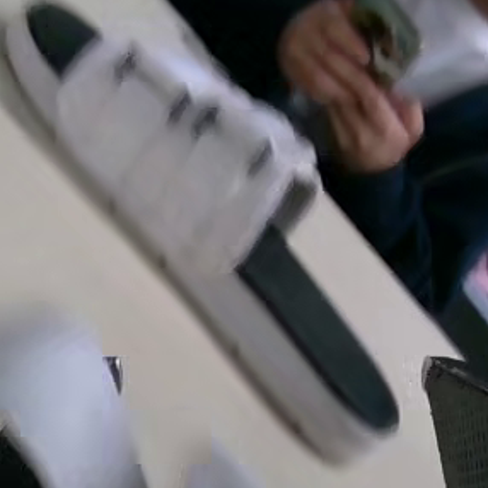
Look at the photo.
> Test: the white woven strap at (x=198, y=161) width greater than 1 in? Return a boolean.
true
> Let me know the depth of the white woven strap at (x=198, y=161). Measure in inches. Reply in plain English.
Seen from the camera, the white woven strap at (x=198, y=161) lies at a depth of 11.3 in.
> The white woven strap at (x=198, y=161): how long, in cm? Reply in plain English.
The object referred to as the white woven strap at (x=198, y=161) is roughly 10.7 cm long.
